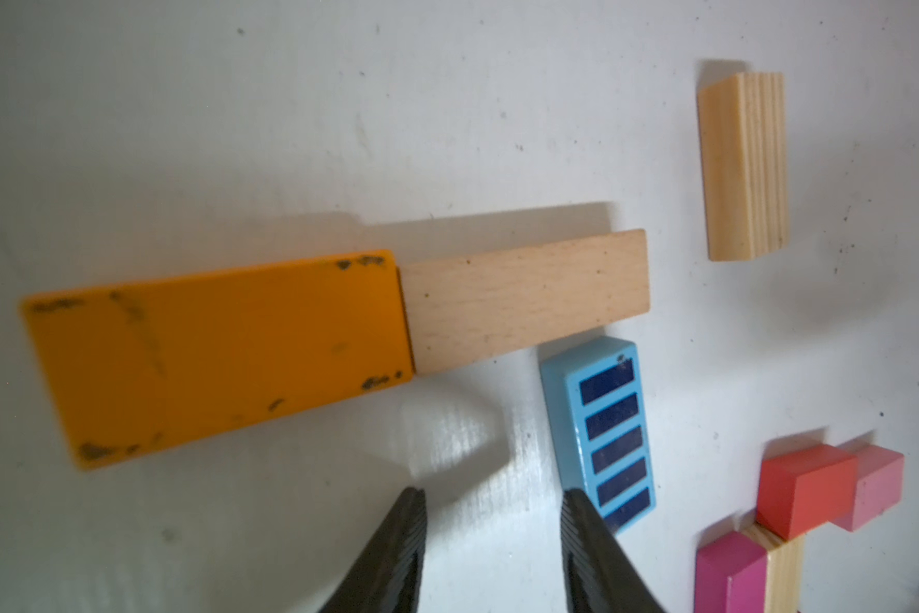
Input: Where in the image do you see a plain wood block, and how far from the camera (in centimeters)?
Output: <527, 299>, 9.0 cm
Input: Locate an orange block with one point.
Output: <215, 356>
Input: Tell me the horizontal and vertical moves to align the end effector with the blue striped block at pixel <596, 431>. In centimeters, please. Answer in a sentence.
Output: The end effector points straight at the blue striped block at pixel <596, 431> after shifting 3.1 cm to the right and 1.0 cm up.
